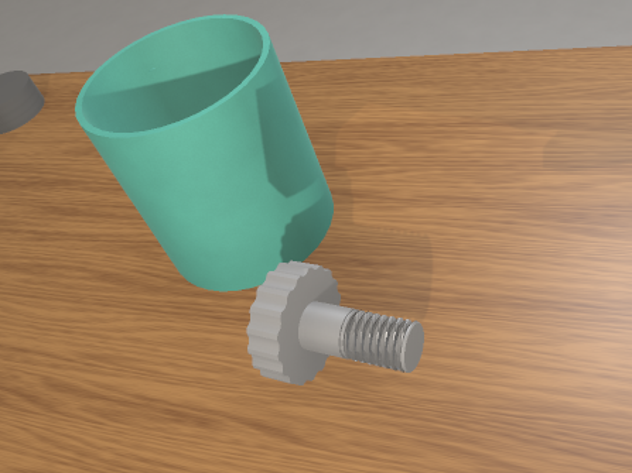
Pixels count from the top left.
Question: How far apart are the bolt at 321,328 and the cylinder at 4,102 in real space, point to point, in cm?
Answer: 35.2 centimeters

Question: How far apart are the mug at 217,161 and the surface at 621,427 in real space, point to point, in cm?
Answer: 18.2 centimeters

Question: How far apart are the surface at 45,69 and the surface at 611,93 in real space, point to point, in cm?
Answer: 199.3 centimeters

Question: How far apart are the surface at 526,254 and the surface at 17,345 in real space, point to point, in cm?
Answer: 25.1 centimeters

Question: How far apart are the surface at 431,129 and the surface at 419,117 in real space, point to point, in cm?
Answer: 1.4 centimeters

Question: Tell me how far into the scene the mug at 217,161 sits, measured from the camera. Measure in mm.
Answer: 289 millimeters

